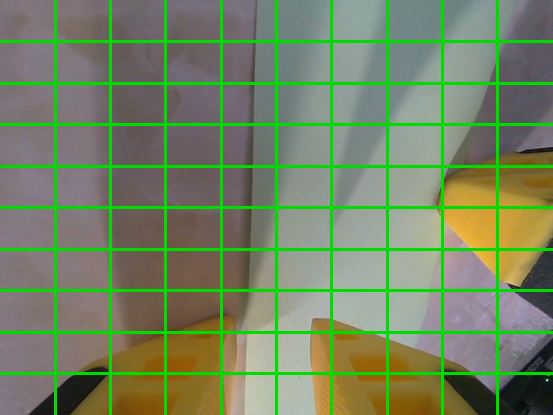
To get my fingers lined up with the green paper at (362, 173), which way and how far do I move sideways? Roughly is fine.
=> 3 cm right.
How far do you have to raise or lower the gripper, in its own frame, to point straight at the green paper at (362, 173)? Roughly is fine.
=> 4 cm up.
